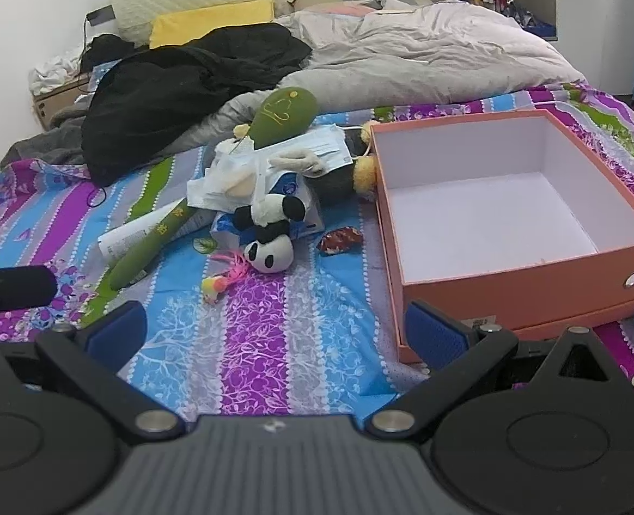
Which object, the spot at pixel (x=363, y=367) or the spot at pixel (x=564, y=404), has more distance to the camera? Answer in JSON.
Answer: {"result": "spot at pixel (x=363, y=367)"}
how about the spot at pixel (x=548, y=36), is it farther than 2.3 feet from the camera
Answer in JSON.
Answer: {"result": true}
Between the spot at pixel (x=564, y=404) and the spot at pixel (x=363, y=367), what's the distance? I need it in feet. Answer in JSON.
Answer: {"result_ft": 1.2}
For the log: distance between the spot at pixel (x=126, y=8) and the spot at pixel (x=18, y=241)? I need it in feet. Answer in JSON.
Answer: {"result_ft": 5.5}
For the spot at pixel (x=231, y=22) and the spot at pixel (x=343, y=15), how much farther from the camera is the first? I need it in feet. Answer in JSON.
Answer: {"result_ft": 1.5}
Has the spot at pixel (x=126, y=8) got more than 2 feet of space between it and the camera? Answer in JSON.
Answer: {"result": true}
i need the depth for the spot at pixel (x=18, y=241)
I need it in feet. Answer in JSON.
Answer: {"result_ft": 2.2}
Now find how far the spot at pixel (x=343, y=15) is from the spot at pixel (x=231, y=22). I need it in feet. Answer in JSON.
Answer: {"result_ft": 2.4}
